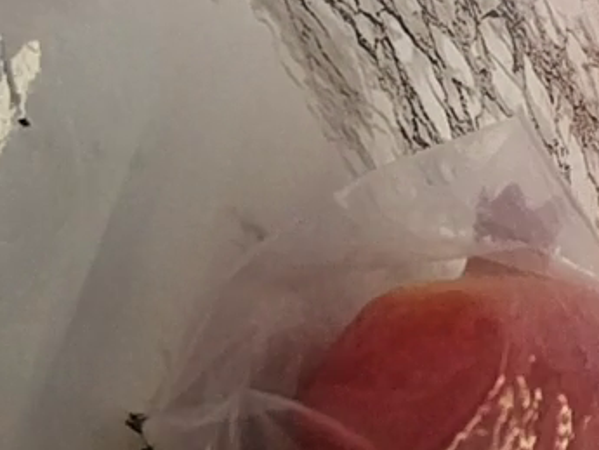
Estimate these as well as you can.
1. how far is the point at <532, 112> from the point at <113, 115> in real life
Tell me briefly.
Around 7.0 in.
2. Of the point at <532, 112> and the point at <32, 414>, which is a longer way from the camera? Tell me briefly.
The point at <532, 112> is more distant.
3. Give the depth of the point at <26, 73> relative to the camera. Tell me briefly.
It's about 2.9 in away.
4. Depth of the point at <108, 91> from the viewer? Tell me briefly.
Around 3.3 in.
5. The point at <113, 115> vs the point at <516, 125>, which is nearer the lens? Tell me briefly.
That would be the point at <113, 115>.
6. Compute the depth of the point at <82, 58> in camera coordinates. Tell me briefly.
Close to 3.1 in.
